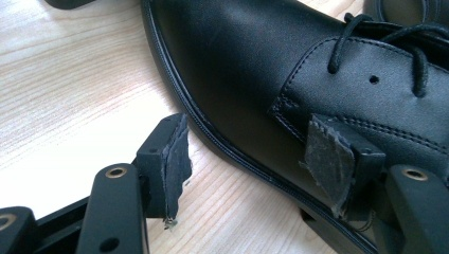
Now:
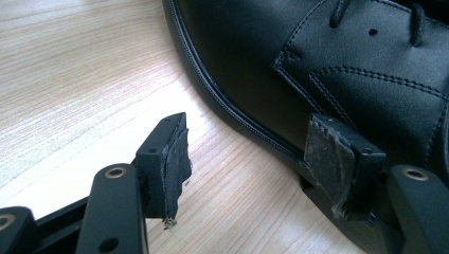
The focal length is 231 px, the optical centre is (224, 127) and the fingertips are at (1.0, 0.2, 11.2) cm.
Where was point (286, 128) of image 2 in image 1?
[284, 170]
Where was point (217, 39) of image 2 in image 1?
[208, 78]
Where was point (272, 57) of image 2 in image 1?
[269, 102]
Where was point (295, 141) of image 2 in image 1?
[295, 180]
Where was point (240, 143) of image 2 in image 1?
[237, 178]
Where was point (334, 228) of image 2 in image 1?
out of view
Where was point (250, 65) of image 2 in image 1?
[245, 107]
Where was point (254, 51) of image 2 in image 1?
[249, 94]
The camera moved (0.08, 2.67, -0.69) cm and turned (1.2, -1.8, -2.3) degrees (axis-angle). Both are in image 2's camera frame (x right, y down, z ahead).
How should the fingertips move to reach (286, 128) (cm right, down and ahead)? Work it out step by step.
Same point in image 1: (284, 170)
Lens distortion: small
Corrected for the turn = (284, 170) rotated by (-1.2, 1.8, 2.3) degrees = (290, 178)
Disparity in y = 178 - 128 = 50 px
Pixels from centre = 178 - 127 = 51 px
Depth = (focal length × move down - pixels from centre × move ahead) / disparity = (231 × 2.67 - 51 × (-0.69)) / 50 = (616.77 - (-35.19)) / 50 = 651.96 / 50 = 13.0 cm
Right of the camera = (x - centre x) × depth / focal length = (286 - 224) × 13.0 / 231 = 3.5 cm
Down from the camera = (y - centre y) × depth / focal length = (128 - 127) × 13.0 / 231 = 0.1 cm
From the fingertips = (right, down, depth) - fingertips = (3.5, 0.1, 13.0) - (1.0, 0.2, 11.2) = (2.5, -0.1, 1.8) cm
Between the fingers? no
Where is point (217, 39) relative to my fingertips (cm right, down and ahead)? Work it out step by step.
Same point in image 1: (208, 78)
Lens distortion: small
Corrected for the turn = (208, 78) rotated by (-1.2, 1.8, 2.3) degrees = (217, 83)
Disparity in y = 83 - 39 = 44 px
Pixels from centre = 83 - 127 = -44 px
Depth = (focal length × move down - pixels from centre × move ahead) / disparity = (231 × 2.67 - (-44) × (-0.69)) / 44 = (616.77 - 30.36) / 44 = 586.41 / 44 = 13.3 cm
Right of the camera = (x - centre x) × depth / focal length = (217 - 224) × 13.3 / 231 = -0.4 cm
Down from the camera = (y - centre y) × depth / focal length = (39 - 127) × 13.3 / 231 = -5.1 cm
From the fingertips = (right, down, depth) - fingertips = (-0.4, -5.1, 13.3) - (1.0, 0.2, 11.2) = (-1.4, -5.3, 2.1) cm
Between the fingers? no
